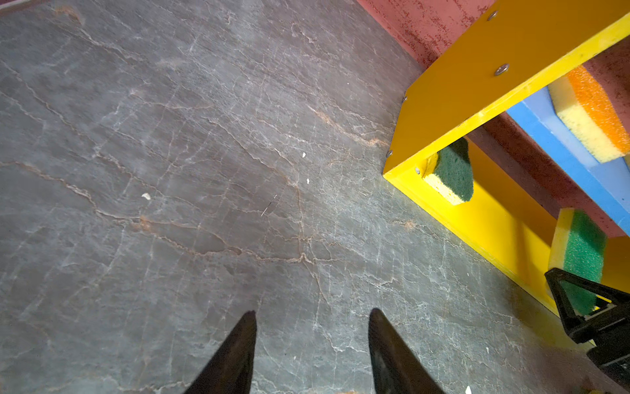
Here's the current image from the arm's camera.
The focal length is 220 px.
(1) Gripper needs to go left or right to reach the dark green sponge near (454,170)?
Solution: right
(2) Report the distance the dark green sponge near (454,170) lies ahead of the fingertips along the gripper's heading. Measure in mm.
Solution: 223 millimeters
